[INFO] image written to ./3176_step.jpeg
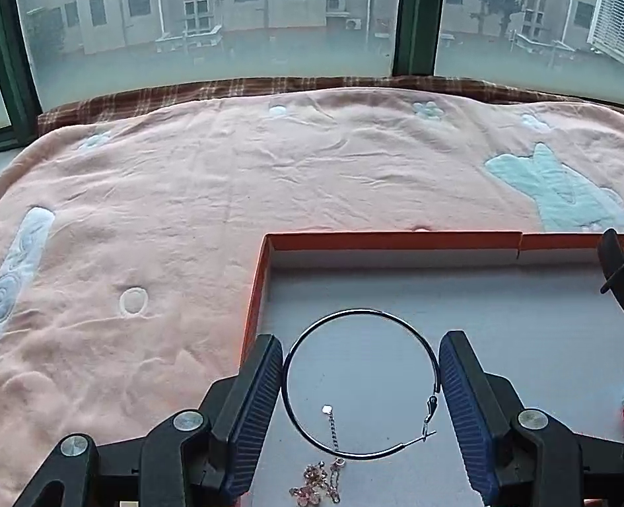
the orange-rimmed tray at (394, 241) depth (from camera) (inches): 11
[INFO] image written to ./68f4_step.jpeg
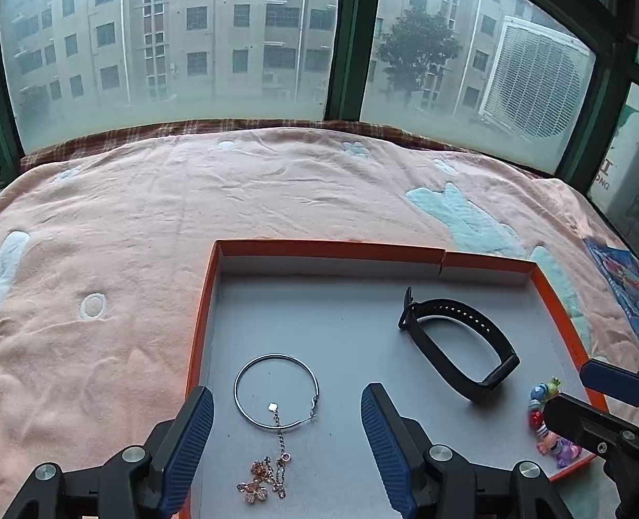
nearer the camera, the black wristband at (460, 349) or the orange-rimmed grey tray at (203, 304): orange-rimmed grey tray
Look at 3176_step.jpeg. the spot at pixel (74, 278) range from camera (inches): 11
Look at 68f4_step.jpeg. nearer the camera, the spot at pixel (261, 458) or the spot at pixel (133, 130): spot at pixel (261, 458)
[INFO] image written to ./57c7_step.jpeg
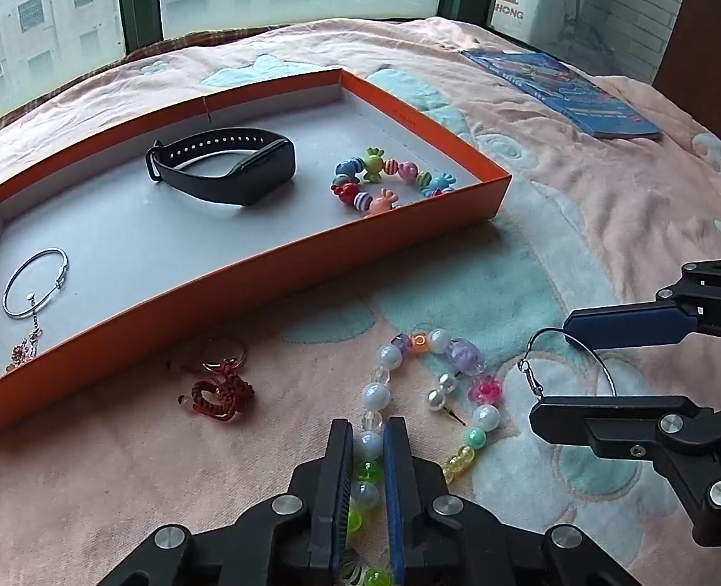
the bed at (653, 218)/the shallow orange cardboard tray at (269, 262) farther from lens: bed
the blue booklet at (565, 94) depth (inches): 15
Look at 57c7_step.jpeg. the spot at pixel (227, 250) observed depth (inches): 7
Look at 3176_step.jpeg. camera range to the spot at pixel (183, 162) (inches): 16
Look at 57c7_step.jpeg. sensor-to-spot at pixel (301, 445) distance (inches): 5
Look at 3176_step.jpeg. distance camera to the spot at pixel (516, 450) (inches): 3
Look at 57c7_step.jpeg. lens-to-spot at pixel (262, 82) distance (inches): 10
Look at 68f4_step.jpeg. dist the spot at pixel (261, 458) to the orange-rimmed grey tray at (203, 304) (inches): 4
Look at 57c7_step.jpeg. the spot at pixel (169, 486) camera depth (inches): 4
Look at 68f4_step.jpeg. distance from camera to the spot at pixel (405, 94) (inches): 19
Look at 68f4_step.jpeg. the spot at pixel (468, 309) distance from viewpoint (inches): 9
